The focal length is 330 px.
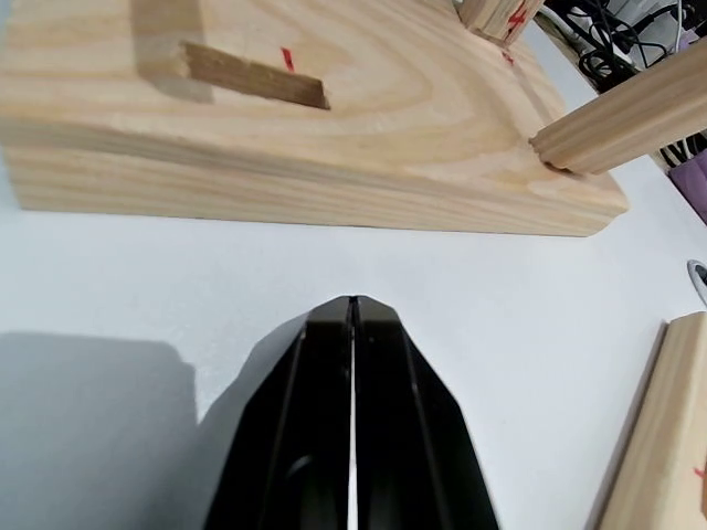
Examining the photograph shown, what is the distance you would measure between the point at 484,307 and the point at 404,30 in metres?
0.133

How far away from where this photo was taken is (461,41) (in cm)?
18.3

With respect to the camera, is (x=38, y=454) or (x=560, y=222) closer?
(x=38, y=454)

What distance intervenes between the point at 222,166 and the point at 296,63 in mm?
50

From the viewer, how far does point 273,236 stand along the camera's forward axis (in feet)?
0.362

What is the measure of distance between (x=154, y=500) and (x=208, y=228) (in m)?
0.070

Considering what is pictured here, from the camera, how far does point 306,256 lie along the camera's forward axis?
0.113 meters

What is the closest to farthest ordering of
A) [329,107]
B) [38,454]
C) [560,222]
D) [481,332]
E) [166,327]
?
[38,454]
[166,327]
[329,107]
[481,332]
[560,222]

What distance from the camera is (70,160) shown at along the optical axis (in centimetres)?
7.5

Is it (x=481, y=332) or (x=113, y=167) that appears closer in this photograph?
(x=113, y=167)

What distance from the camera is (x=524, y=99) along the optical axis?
0.183 metres

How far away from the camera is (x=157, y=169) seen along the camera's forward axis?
0.270 feet

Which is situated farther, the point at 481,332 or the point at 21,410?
the point at 481,332

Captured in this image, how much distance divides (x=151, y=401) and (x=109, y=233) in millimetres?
46

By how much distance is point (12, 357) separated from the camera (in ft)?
0.231

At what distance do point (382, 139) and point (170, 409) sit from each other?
98 millimetres

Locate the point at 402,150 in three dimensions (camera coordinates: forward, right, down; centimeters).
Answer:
(11.2, 1.6, -4.5)

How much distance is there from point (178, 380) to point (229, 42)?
9.7 centimetres

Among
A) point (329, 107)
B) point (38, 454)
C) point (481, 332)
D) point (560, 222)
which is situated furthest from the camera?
point (560, 222)

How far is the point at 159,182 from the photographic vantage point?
0.282ft

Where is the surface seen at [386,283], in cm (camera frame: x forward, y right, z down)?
(12.3, 1.2, 0.0)

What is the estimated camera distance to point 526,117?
17.4 centimetres

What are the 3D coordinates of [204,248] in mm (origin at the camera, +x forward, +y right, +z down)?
(98, -44, -10)
